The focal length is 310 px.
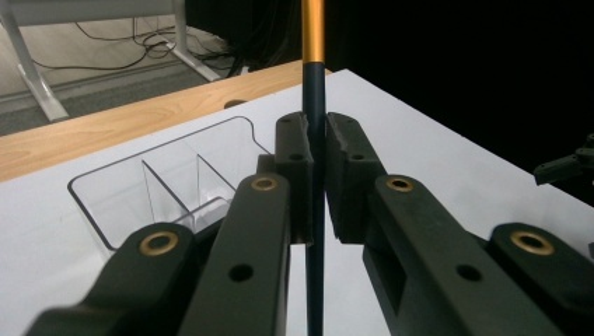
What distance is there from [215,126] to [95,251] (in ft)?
0.47

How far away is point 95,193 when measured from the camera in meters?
0.18

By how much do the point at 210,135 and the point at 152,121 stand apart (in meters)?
0.23

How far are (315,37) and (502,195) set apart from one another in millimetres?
409

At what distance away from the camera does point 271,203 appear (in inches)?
2.80

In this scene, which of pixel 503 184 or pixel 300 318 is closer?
pixel 300 318

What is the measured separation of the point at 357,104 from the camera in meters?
0.51

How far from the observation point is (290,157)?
0.09 m

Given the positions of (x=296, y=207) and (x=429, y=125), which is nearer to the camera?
(x=296, y=207)

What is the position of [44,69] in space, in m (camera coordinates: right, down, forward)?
(-1.271, -0.497, 1.515)

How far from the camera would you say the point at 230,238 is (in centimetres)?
6.1

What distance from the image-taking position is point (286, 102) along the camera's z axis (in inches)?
18.66

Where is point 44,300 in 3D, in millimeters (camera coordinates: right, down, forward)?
(-179, 94, 213)

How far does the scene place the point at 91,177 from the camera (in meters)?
0.18

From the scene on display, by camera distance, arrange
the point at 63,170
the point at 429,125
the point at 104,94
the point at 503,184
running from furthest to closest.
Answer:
the point at 104,94 > the point at 429,125 > the point at 503,184 > the point at 63,170

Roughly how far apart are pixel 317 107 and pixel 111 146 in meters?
0.34

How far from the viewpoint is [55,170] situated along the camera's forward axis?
0.976 feet

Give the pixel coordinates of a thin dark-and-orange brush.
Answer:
[314, 105]
